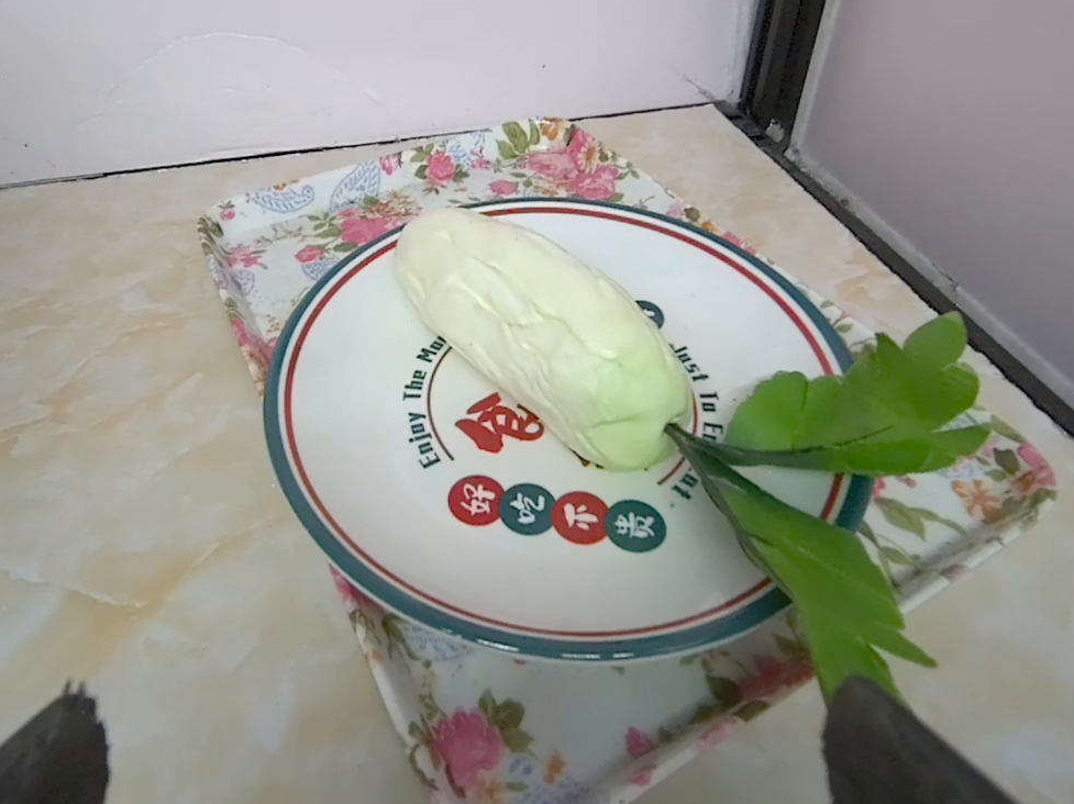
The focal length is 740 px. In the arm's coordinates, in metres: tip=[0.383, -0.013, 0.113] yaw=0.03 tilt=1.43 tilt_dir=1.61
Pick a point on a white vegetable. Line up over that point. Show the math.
White vegetable: pixel (539, 320)
Going straight down, the gripper lands: below the image
Error right in the image ~ 0.021 m
Error up in the image ~ 0.155 m
Image right, in the arm's axes = (cos(yaw), sin(yaw)) = (cos(0.03), sin(0.03)) = (1.000, 0.030)
Image up, in the arm's axes = (-sin(yaw), cos(yaw)) = (-0.030, 1.000)
Move = error right * image right + error up * image up = 0.021 * (1.000, 0.030) + 0.155 * (-0.030, 1.000) = (0.016, 0.156) m
Target = tip + move = (0.383, -0.013) + (0.016, 0.156) = (0.399, 0.143) m
Length of the move = sqrt(0.016**2 + 0.156**2) = 0.157 m
Lined up to begin with (within 0.02 m)? 0.157 >= 0.02, so no
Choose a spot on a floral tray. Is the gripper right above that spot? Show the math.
Floral tray: pixel (539, 745)
Going straight down, the gripper lands: below the image
Error right in the image ~ 0.014 m
Error up in the image ~ 0.047 m
Image right, in the arm's axes = (cos(yaw), sin(yaw)) = (cos(0.03), sin(0.03)) = (1.000, 0.030)
Image up, in the arm's axes = (-sin(yaw), cos(yaw)) = (-0.030, 1.000)
Move = error right * image right + error up * image up = 0.014 * (1.000, 0.030) + 0.047 * (-0.030, 1.000) = (0.013, 0.047) m
Target = tip + move = (0.383, -0.013) + (0.013, 0.047) = (0.396, 0.034) m
Length of the move = sqrt(0.013**2 + 0.047**2) = 0.049 m
Lined up (within 0.02 m)? 0.049 >= 0.02, so no
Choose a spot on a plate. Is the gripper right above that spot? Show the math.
Plate: pixel (553, 558)
Going straight down, the gripper lands: below the image
Error right in the image ~ 0.022 m
Error up in the image ~ 0.097 m
Image right, in the arm's axes = (cos(yaw), sin(yaw)) = (cos(0.03), sin(0.03)) = (1.000, 0.030)
Image up, in the arm's axes = (-sin(yaw), cos(yaw)) = (-0.030, 1.000)
Move = error right * image right + error up * image up = 0.022 * (1.000, 0.030) + 0.097 * (-0.030, 1.000) = (0.019, 0.098) m
Target = tip + move = (0.383, -0.013) + (0.019, 0.098) = (0.402, 0.085) m
Length of the move = sqrt(0.019**2 + 0.098**2) = 0.100 m
Lined up (within 0.02 m)? 0.100 >= 0.02, so no
